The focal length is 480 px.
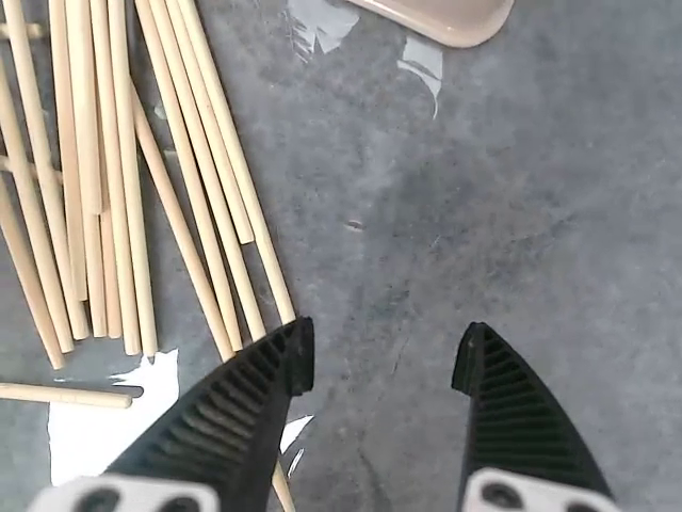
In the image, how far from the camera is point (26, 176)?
0.597 ft

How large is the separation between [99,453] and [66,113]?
0.135 metres

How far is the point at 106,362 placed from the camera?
0.636ft

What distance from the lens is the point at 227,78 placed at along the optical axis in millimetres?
189

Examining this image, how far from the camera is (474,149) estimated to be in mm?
191

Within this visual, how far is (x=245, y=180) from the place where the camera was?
0.188 m

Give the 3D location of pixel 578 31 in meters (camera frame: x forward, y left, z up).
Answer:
(0.189, -0.089, 0.088)

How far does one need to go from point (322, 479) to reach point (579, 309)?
0.125 m

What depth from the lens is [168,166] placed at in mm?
191

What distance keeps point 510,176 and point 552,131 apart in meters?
0.024

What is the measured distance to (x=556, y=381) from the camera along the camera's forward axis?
19.7 cm

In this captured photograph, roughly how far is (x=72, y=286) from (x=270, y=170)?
3.45 inches

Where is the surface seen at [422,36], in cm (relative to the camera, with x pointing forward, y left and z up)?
(18.9, -2.8, 8.6)

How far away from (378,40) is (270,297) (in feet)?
0.362

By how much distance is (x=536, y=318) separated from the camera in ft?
0.641

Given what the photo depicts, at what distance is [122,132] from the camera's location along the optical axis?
0.184 meters

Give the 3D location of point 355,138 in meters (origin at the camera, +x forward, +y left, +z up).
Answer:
(0.191, -0.002, 0.047)

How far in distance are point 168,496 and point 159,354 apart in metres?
0.131
